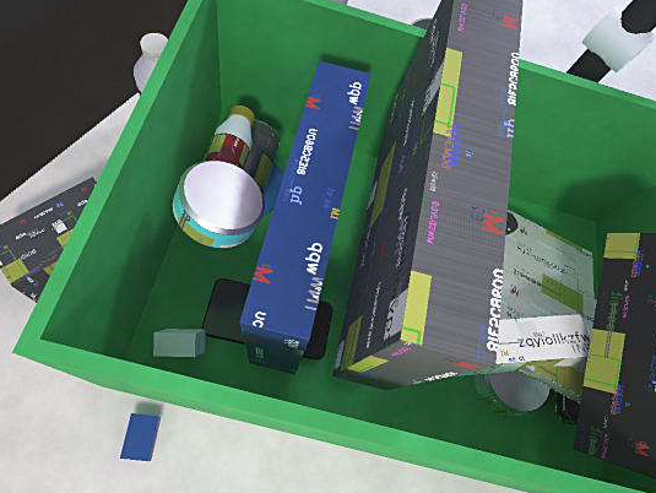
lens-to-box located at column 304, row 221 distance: 39 cm.
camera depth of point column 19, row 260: 46 cm.
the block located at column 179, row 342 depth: 48 cm.
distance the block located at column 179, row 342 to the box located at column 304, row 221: 20 cm.
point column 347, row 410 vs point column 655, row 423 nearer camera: Point column 655, row 423.
